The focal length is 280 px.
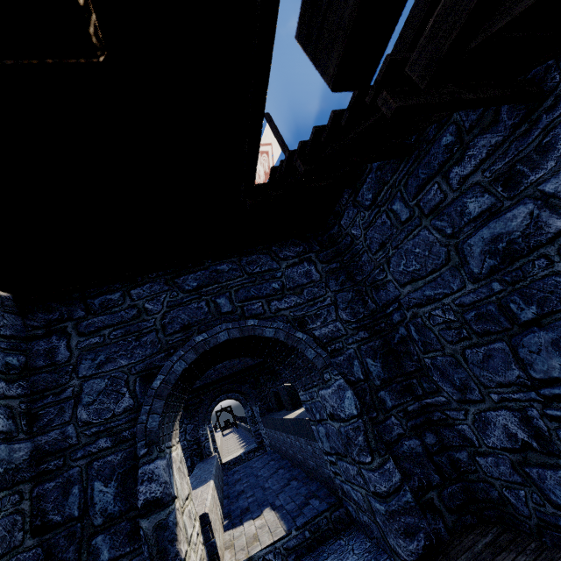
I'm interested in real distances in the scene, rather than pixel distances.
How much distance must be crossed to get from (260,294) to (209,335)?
4.19 feet

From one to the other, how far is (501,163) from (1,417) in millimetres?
6678

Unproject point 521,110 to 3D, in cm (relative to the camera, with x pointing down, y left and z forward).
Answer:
(-164, -233, 270)

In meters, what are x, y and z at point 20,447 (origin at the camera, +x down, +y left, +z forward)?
(2.20, 3.43, 3.70)

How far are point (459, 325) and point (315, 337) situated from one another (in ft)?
7.84

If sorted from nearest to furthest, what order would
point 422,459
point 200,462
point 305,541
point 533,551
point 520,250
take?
point 520,250 → point 533,551 → point 422,459 → point 305,541 → point 200,462

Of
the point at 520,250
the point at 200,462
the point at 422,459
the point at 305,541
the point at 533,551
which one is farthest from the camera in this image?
the point at 200,462

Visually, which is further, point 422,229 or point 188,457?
point 188,457

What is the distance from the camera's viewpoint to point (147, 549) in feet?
11.6

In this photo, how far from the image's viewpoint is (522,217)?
2.94 meters

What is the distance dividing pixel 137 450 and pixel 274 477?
745cm

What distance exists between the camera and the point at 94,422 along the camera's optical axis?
419 centimetres

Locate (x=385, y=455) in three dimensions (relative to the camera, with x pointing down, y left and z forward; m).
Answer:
(2.80, -1.68, 4.49)

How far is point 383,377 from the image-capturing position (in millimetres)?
5301

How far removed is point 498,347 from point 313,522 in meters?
5.14

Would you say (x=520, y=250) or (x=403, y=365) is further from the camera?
(x=403, y=365)

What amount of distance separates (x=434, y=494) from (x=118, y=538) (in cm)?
475

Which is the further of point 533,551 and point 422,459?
point 422,459

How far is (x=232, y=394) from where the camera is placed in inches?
904

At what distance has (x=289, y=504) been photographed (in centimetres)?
700

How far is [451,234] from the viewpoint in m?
3.73

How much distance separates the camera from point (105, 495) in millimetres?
3863

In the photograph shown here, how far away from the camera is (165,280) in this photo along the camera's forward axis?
210 inches
